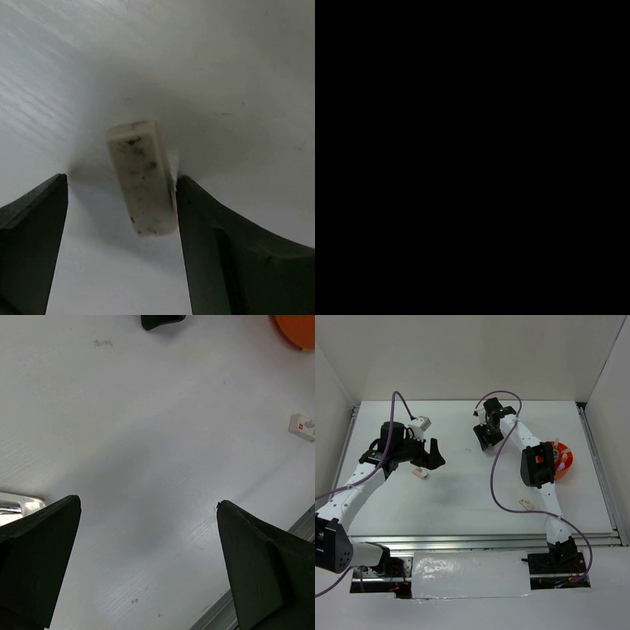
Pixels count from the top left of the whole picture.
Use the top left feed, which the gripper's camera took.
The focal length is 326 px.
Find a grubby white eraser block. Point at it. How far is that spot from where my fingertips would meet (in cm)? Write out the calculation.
Where the fingertips would meet: pixel (121, 182), depth ≈ 14.9 cm
Grubby white eraser block: pixel (141, 175), depth ≈ 13.7 cm
Forward = object depth − fingertip depth = 13.7 − 14.9 = -1.2 cm
Right of the fingertips ≈ 0.9 cm
Down from the fingertips ≈ -0.4 cm
Total distance = √(forward² + right² + down²) = √((-1.2)² + 0.9² + (-0.4)²) = 1.6 cm
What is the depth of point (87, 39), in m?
0.123
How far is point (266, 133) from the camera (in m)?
0.133
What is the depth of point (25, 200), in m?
0.109
